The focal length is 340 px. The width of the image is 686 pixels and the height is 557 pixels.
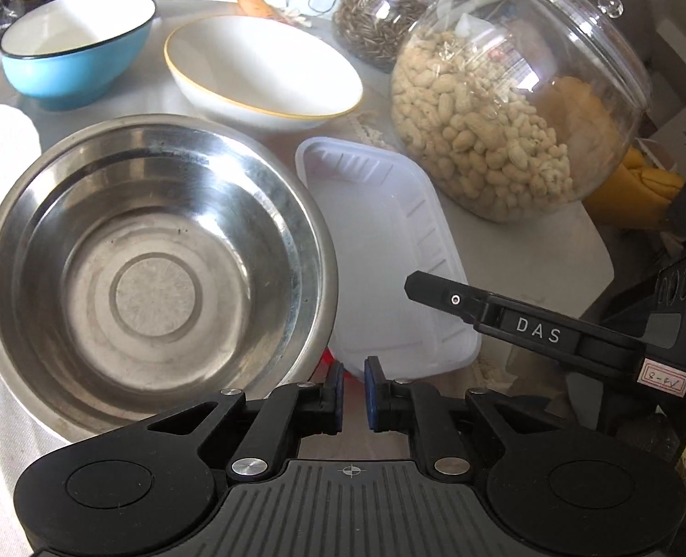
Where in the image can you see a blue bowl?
(74, 49)

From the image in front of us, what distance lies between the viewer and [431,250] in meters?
0.258

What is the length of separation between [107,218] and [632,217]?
5.049 feet

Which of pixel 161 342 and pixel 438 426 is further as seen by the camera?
pixel 161 342

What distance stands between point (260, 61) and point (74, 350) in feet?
0.863

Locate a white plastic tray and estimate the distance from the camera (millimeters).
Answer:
(386, 265), 258 millimeters

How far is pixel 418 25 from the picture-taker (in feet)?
0.917

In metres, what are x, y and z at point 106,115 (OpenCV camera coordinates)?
(-0.186, -0.128, 0.200)

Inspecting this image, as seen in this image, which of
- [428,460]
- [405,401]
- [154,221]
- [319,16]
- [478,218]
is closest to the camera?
[428,460]

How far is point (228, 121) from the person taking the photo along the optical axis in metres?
0.190

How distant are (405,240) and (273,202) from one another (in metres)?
0.134

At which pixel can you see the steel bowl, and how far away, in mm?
(151,275), 174 mm

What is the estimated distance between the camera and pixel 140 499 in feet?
0.145

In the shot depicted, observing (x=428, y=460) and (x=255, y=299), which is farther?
(x=255, y=299)

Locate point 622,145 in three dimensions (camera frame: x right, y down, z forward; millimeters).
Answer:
(286, -139, 244)

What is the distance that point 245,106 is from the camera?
0.171m

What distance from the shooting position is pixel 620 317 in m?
1.201

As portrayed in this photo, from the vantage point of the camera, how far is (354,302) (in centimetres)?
23.1

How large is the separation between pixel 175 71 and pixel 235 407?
191 millimetres

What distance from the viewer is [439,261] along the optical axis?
9.76 inches
